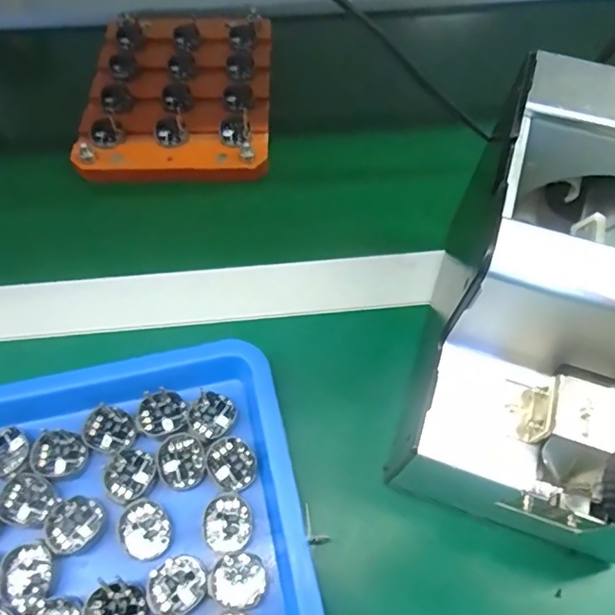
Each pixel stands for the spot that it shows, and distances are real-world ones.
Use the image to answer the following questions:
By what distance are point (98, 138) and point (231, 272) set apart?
0.161m

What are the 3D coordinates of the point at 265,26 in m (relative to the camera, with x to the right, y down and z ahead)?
(-0.038, -0.252, 0.474)

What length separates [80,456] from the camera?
286mm

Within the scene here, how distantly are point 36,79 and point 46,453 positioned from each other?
950 millimetres

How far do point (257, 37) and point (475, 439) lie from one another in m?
0.393

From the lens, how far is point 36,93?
1.023 meters

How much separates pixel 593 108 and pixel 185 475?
0.856 ft

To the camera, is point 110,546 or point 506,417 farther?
point 110,546

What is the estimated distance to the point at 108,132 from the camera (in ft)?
1.319

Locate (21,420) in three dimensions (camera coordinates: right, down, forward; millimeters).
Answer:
(-161, 64, 297)

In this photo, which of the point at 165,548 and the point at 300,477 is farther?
the point at 300,477

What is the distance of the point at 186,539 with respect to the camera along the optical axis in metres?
0.268

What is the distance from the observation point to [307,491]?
12.28 inches

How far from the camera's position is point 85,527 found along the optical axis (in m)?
0.269

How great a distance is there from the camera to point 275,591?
261 mm

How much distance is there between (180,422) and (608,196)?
253 mm

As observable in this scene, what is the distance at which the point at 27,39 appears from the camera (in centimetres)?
90.3

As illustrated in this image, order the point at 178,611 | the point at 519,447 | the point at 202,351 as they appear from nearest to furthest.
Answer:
the point at 519,447, the point at 178,611, the point at 202,351

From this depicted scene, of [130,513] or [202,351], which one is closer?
[130,513]

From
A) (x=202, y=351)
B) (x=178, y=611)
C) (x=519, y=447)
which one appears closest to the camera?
(x=519, y=447)

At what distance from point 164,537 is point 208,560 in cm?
2.5

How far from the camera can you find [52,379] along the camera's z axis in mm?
290

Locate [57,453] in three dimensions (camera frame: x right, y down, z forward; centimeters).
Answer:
(-13.5, 7.9, 28.4)
